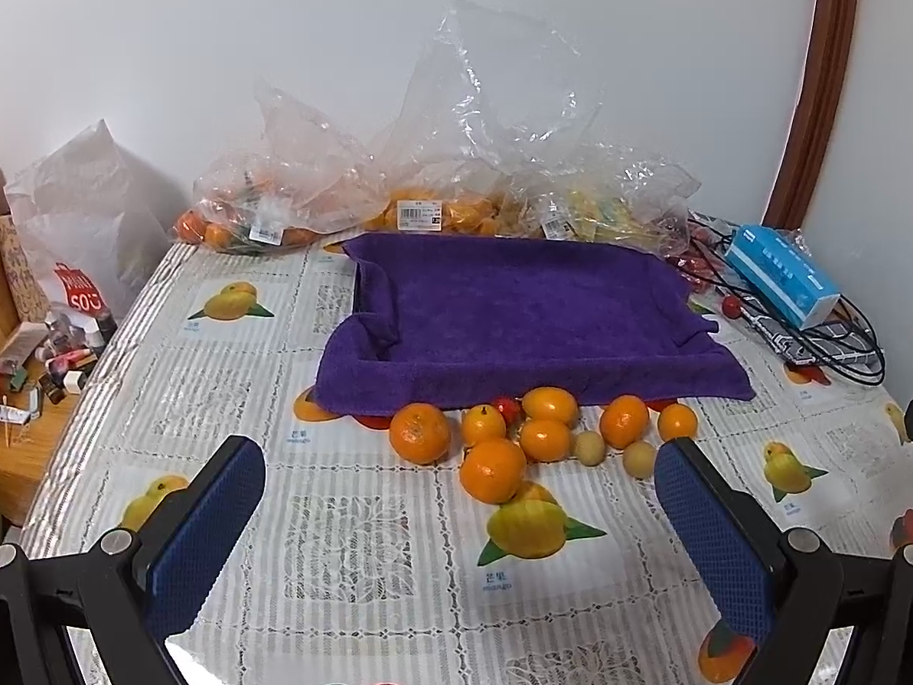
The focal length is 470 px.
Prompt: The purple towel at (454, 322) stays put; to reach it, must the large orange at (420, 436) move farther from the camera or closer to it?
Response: Farther.

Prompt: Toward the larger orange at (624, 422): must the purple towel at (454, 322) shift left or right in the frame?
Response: Right.

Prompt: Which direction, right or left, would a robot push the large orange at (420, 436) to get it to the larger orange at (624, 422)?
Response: Right.

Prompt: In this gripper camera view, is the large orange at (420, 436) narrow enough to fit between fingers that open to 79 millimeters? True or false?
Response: True.

